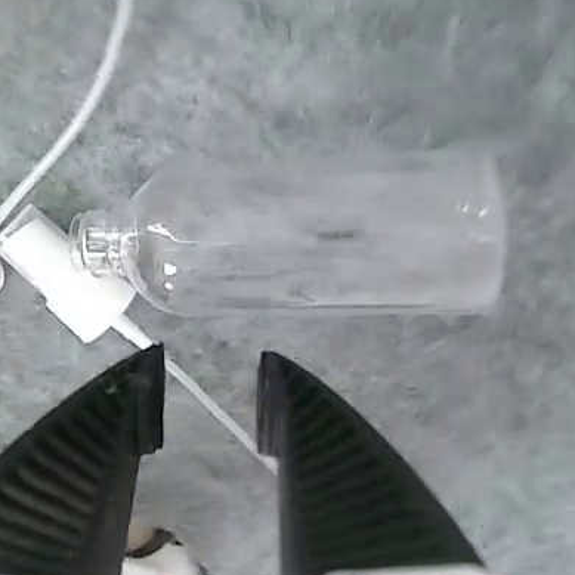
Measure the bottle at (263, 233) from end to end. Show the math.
Real size: about 13.0 cm
Opposite edges: (71, 234), (504, 232)
Size in pixels = sqrt((504 - 71)^2 + (234 - 232)^2) = 433 px
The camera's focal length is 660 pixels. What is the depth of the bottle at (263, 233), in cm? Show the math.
Depth = focal length * real size / size in pixels = 660 * 13.0 / 433 = 19.8 cm
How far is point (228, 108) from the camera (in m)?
0.187
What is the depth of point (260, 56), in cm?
18.1
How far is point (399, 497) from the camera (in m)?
0.093
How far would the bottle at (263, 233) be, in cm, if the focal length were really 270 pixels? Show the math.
Depth = focal length * real size / size in pixels = 270 * 13.0 / 433 = 8.1 cm
